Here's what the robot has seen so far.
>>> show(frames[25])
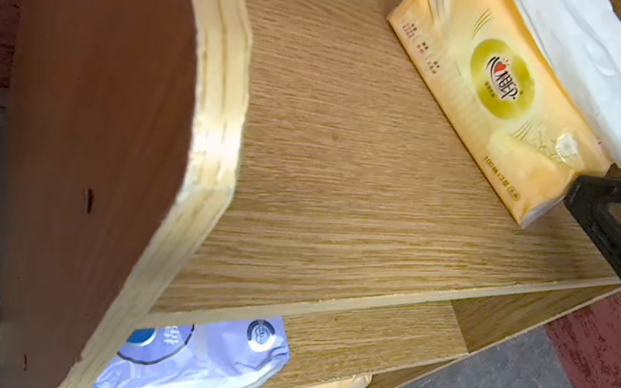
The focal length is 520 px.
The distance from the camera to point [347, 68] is 24.6 cm.
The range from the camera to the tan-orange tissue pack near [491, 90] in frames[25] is 25.3 cm.
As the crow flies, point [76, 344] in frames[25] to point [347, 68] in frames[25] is 15.8 cm.
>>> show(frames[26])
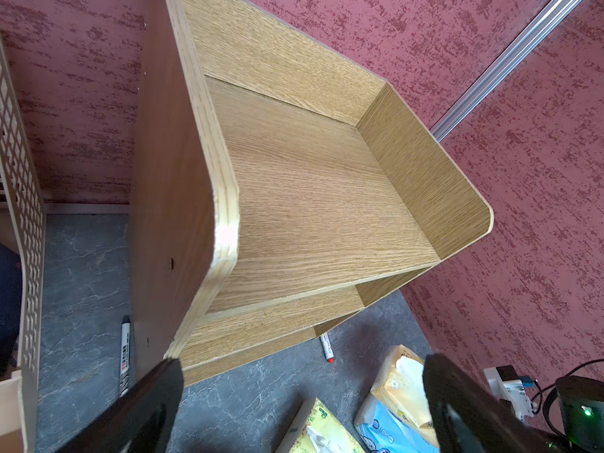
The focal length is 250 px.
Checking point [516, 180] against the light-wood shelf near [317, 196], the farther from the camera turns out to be point [516, 180].
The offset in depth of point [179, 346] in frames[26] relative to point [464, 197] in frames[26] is -12.5 cm.
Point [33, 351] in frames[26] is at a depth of 30.8 cm.
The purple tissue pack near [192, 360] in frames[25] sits 24.1 cm from the camera.
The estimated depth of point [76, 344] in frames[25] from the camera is 16.1 cm.
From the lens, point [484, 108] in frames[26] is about 65.5 cm away.
